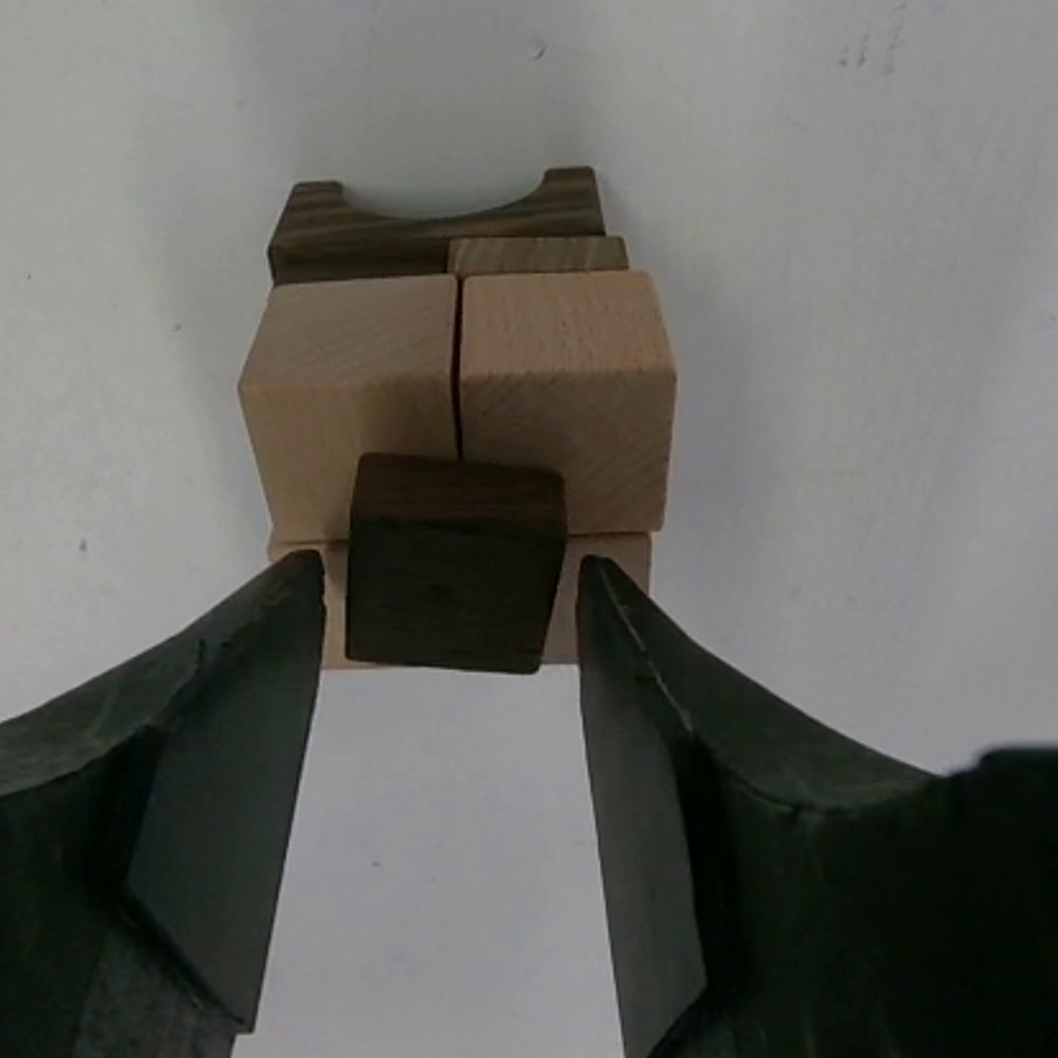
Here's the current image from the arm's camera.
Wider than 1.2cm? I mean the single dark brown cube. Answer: Yep
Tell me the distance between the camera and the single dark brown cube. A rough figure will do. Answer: 14cm
